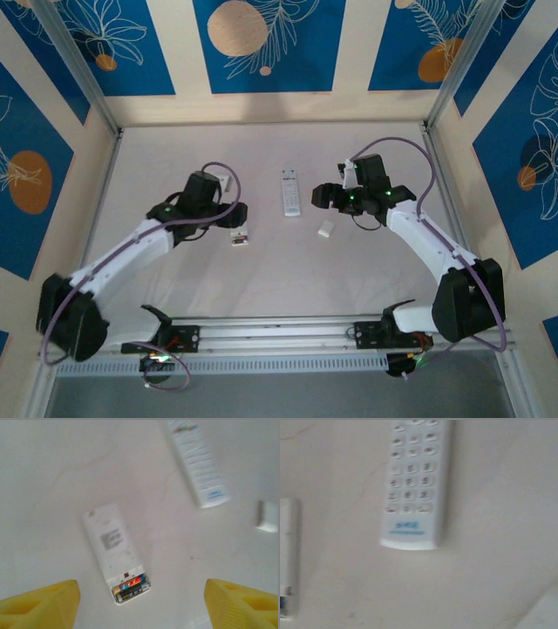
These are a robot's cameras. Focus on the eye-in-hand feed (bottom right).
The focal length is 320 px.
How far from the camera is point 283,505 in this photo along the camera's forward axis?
327 millimetres

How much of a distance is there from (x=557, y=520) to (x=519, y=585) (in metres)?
0.049

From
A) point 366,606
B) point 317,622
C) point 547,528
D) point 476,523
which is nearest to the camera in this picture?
point 547,528

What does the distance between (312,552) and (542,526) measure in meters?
0.214

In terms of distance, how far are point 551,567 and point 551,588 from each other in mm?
15

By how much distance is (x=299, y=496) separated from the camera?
13.28 inches

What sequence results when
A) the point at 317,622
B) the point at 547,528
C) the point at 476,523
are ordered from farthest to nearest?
1. the point at 317,622
2. the point at 476,523
3. the point at 547,528

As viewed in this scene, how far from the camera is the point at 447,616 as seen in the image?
243mm

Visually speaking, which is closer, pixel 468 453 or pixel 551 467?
pixel 551 467

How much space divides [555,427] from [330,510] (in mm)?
203

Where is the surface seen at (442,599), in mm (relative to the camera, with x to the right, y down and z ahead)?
(18, 58, 247)

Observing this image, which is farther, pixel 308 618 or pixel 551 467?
pixel 308 618

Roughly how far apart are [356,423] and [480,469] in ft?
0.445

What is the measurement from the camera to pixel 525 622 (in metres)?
0.211

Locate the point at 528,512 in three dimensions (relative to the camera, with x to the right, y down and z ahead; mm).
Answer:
(73, -7, 228)

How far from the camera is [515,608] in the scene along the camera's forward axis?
222 millimetres

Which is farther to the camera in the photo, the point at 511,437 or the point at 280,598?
the point at 280,598

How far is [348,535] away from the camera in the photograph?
29.9 centimetres

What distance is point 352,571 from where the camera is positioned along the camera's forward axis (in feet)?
0.955

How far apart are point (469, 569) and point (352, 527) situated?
0.118 meters

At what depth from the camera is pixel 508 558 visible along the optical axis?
229 mm

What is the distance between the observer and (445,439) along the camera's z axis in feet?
0.807

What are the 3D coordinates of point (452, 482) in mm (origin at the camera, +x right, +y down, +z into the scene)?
(25, -32, 257)
